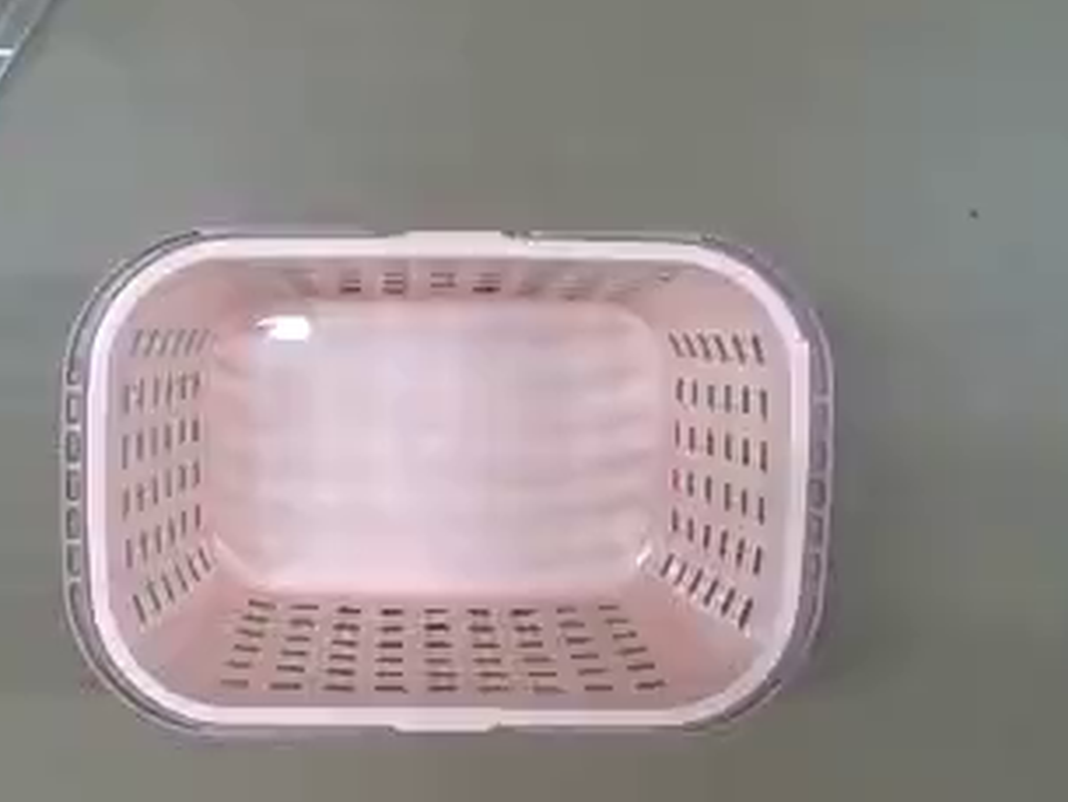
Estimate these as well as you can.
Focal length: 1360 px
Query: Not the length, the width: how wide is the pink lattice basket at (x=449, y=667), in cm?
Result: 19.9 cm
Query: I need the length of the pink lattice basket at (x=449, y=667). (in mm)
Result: 301 mm
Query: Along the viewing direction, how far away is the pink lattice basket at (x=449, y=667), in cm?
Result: 60.9 cm
